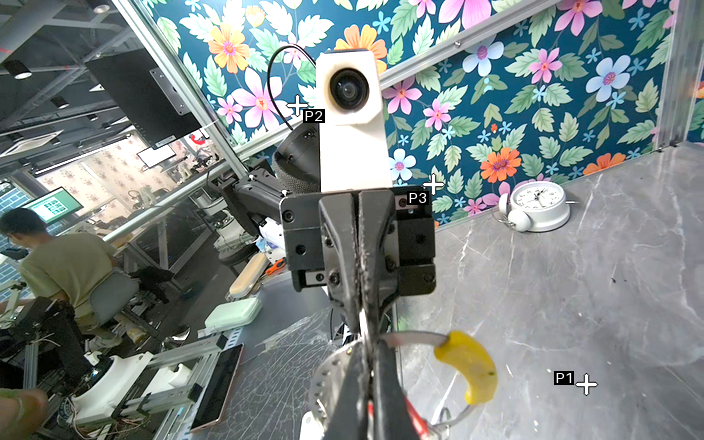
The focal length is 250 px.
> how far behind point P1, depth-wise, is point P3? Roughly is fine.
0.38 metres
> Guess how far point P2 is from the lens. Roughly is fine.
0.61 metres
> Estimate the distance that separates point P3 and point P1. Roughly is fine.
0.49 metres
